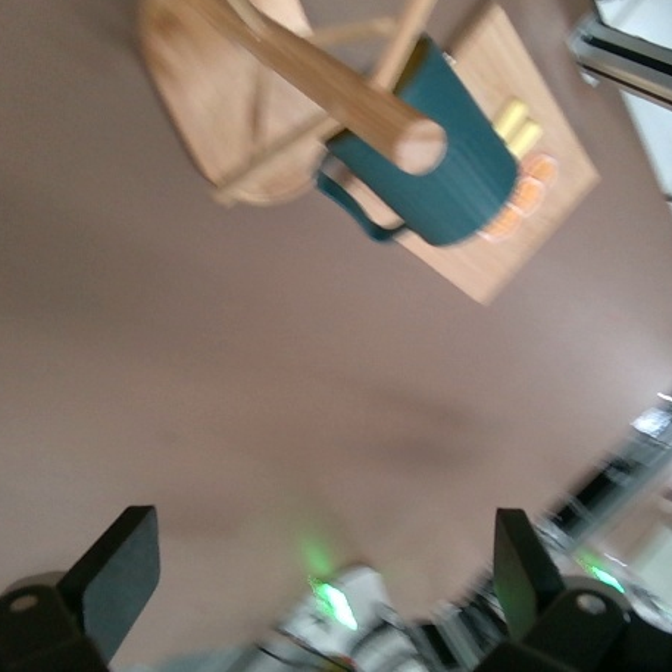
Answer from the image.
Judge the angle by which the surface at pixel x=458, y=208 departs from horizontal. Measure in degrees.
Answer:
23
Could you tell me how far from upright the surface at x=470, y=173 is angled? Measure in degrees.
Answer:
77
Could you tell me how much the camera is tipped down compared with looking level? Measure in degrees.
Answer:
40
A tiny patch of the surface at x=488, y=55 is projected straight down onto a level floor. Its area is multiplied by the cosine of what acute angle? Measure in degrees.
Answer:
0
